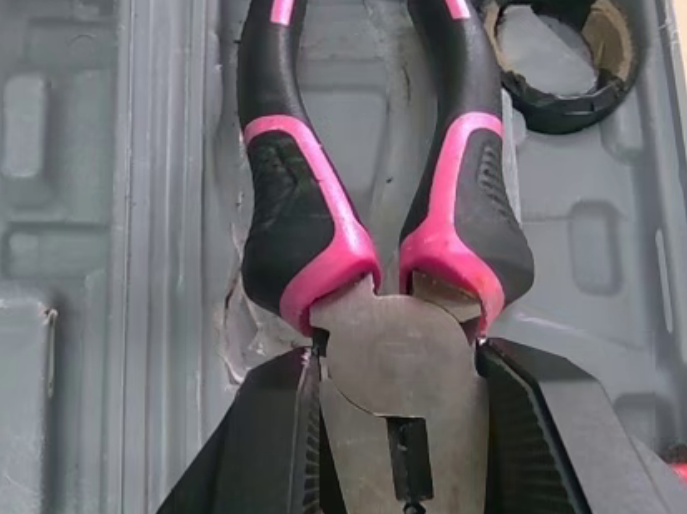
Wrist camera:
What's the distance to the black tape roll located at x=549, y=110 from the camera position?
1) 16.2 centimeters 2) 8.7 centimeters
1
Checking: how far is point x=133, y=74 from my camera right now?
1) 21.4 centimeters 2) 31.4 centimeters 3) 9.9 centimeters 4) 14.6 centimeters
4
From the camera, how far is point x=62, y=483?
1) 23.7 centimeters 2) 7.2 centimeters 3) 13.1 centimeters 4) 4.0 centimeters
3
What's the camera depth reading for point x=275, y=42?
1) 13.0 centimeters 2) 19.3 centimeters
1
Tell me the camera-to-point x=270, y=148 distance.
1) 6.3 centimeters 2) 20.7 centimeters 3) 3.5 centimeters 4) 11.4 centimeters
4
